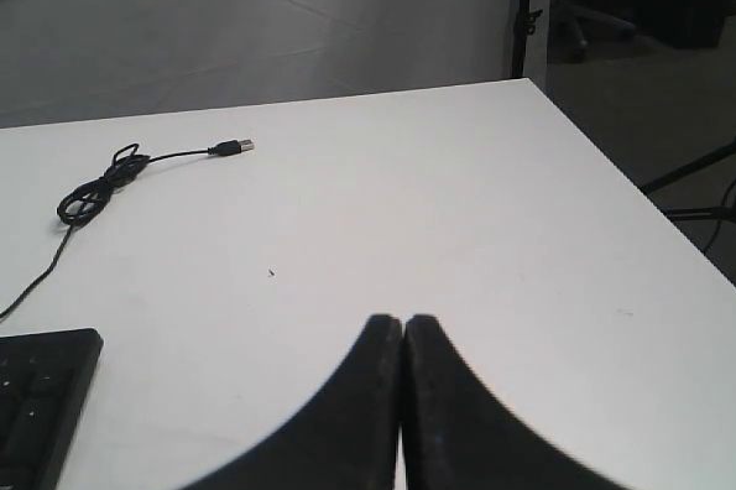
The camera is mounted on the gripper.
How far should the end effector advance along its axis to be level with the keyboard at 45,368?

about 17.9 centimetres

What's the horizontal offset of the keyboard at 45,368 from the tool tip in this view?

18.4 centimetres to the left

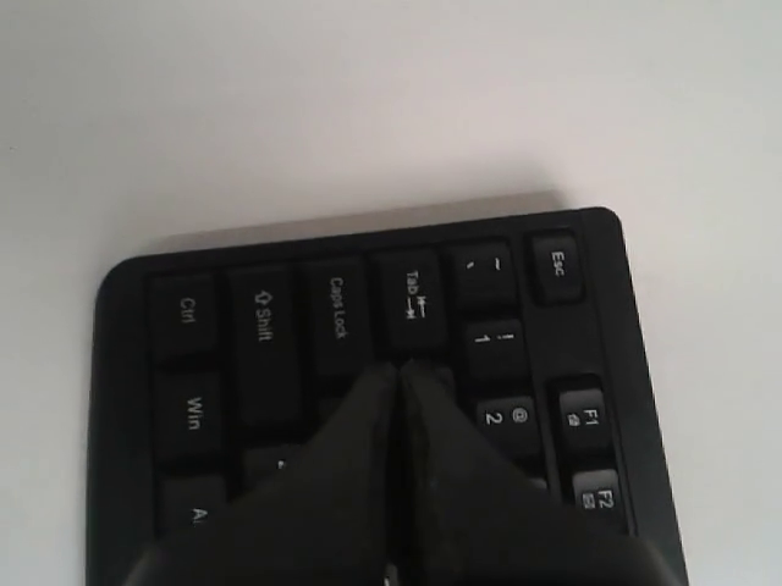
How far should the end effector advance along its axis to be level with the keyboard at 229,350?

about 3.3 centimetres

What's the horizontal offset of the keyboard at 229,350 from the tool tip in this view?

4.1 centimetres to the left

